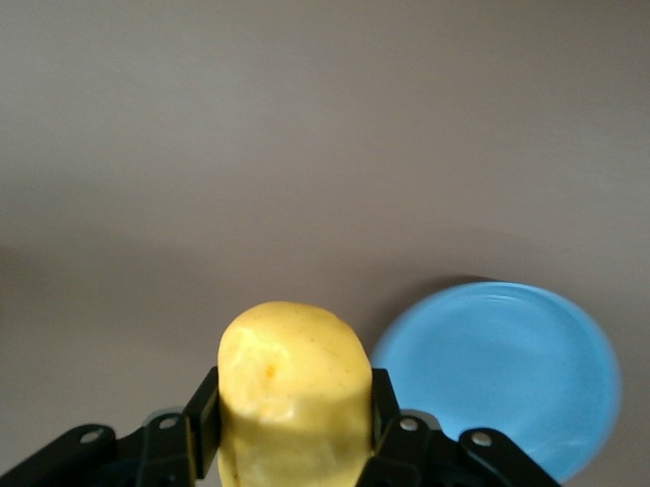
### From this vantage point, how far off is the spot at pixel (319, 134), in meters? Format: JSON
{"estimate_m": 0.334}

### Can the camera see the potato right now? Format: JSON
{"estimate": true}

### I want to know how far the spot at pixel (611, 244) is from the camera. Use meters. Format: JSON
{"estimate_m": 0.327}

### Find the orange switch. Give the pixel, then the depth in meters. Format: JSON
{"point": null, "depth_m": null}

